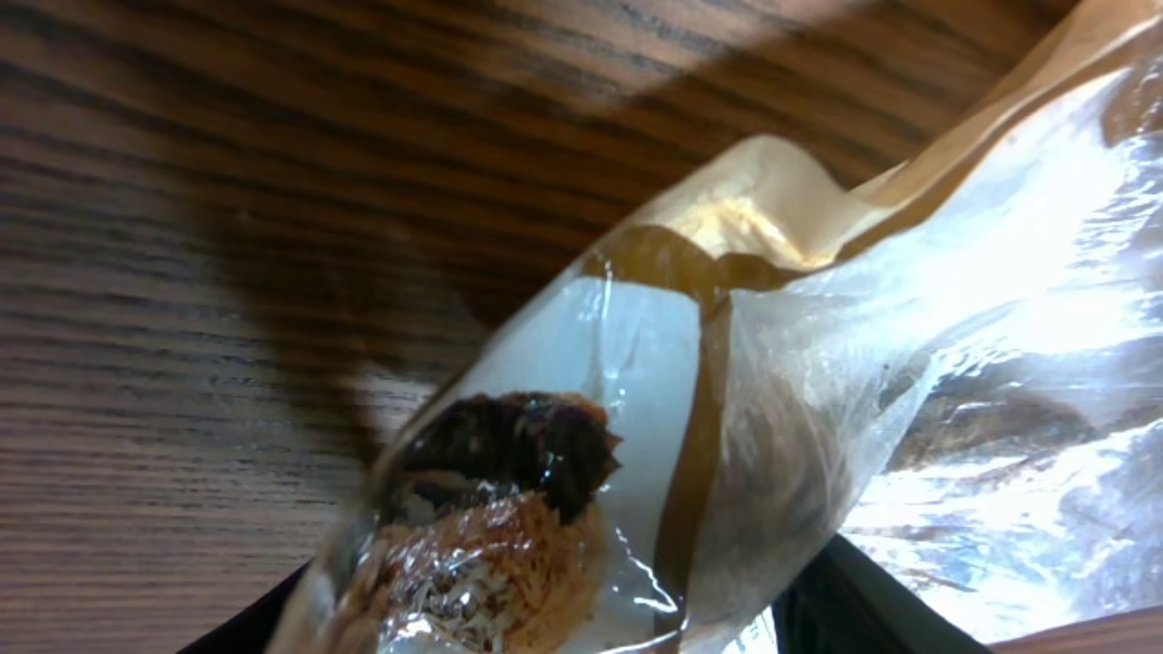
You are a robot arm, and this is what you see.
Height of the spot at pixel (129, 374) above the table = 0in
